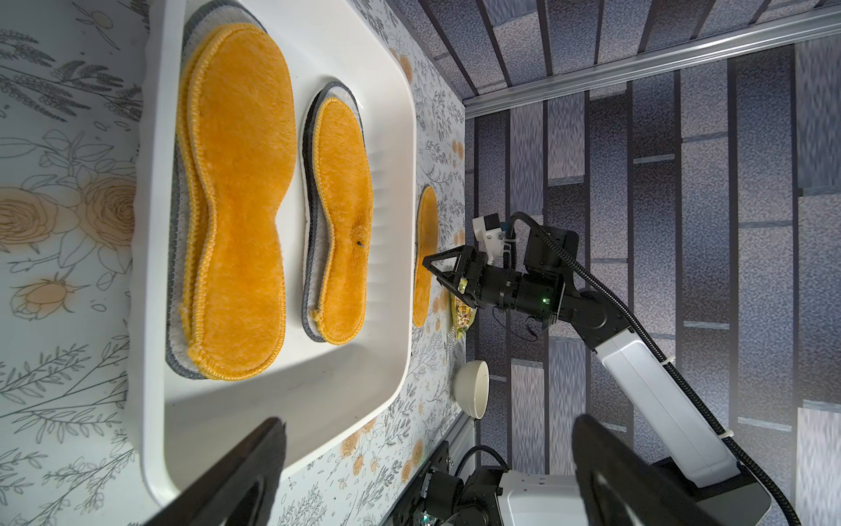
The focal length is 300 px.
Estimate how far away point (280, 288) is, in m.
0.220
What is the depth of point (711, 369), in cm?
58.6
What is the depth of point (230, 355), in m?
0.188
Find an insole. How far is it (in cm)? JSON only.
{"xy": [241, 112], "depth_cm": 20.3}
